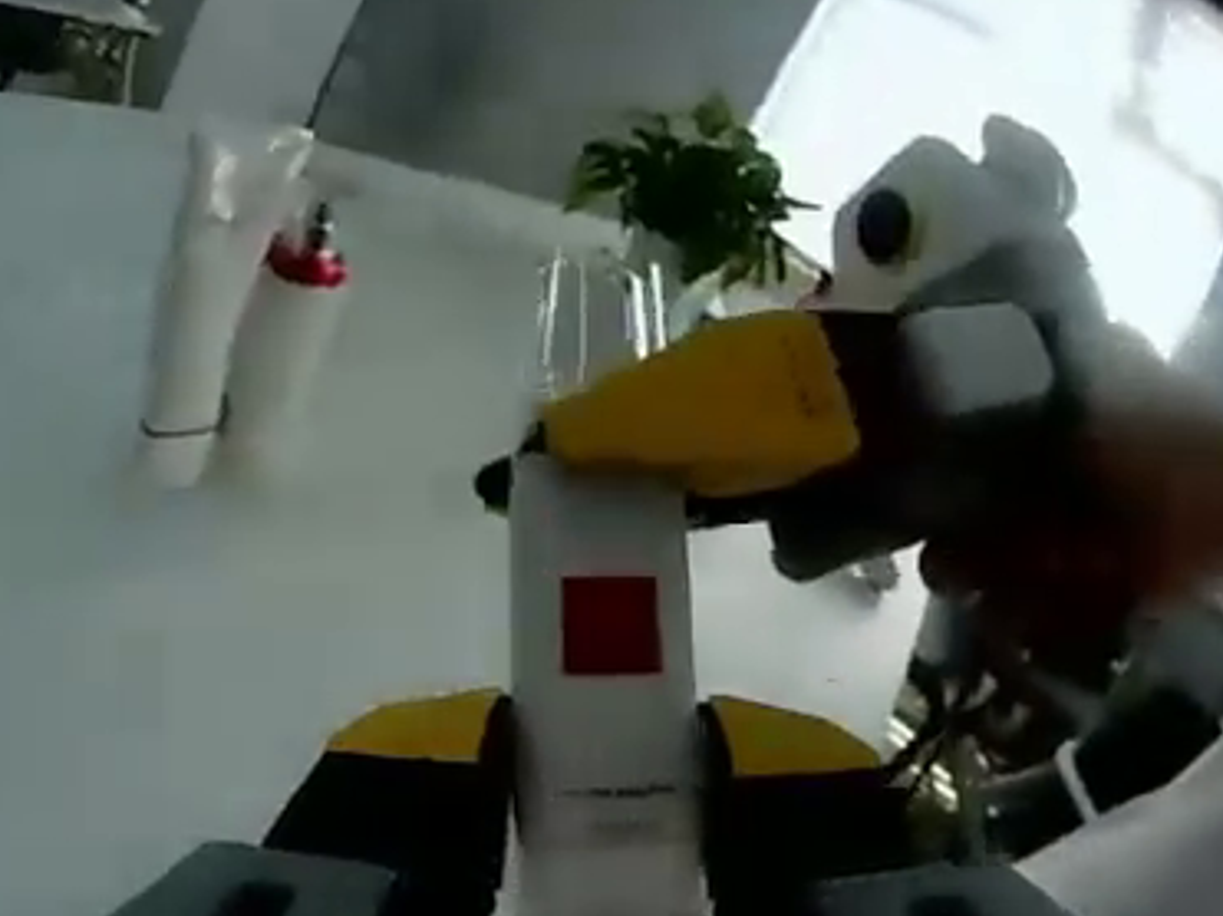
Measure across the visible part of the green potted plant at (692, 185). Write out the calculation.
Actual size ≈ 33.0 cm
Endpoints: (624, 136), (787, 253)
Size in the image = sqrt((787 - 624)^2 + (253 - 136)^2) = 201 px
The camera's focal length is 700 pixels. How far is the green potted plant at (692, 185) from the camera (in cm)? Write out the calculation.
Depth = focal length * actual size / size in the image = 700 * 33.0 / 201 = 114.9 cm
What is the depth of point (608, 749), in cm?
9.4
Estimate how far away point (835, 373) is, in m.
0.109
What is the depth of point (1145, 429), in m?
0.146
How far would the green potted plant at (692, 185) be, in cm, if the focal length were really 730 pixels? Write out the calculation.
Depth = focal length * actual size / size in the image = 730 * 33.0 / 201 = 119.9 cm
